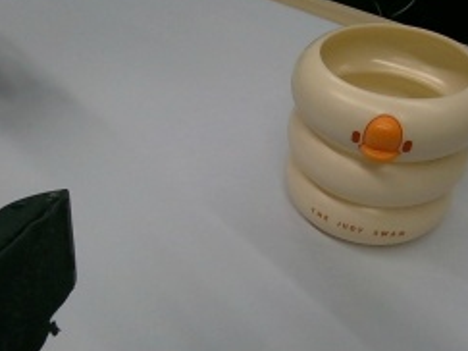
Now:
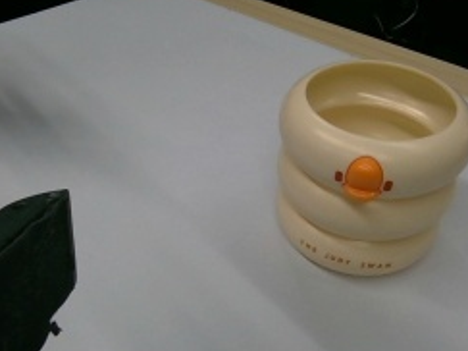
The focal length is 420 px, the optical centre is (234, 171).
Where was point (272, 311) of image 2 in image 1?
[282, 280]
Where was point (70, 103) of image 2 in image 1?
[70, 76]
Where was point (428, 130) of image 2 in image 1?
[445, 94]
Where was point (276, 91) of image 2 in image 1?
[281, 66]
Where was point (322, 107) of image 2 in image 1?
[337, 71]
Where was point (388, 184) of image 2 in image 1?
[407, 144]
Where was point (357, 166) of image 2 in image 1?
[375, 126]
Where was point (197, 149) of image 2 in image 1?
[201, 122]
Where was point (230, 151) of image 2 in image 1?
[235, 124]
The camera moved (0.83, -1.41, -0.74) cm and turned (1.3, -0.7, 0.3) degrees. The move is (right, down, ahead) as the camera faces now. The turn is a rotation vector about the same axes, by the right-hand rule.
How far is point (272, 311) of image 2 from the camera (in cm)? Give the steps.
Match in image 1: (282, 280)
Lens distortion: small
With the camera's turn undone = (282, 280) rotated by (-1.3, 0.7, -0.3) degrees = (288, 290)
Shift in y = 290 - 311 = -21 px
Pixels from centre = 290 - 171 = 119 px
Depth = (focal length · move down - pixels from centre · move ahead) / shift = (420 · (-1.41) - 119 · (-0.74)) / (-21) = (-592.2 - (-88.06)) / (-21) = -504.14 / (-21) = 24.0 cm
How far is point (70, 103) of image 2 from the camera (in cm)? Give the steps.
Match in image 1: (70, 76)
Lens distortion: small
With the camera's turn undone = (70, 76) rotated by (-1.3, 0.7, -0.3) degrees = (76, 87)
Shift in y = 87 - 103 = -16 px
Pixels from centre = 87 - 171 = -84 px
Depth = (focal length · move down - pixels from centre · move ahead) / shift = (420 · (-1.41) - (-84) · (-0.74)) / (-16) = (-592.2 - 62.16) / (-16) = -654.36 / (-16) = 40.9 cm
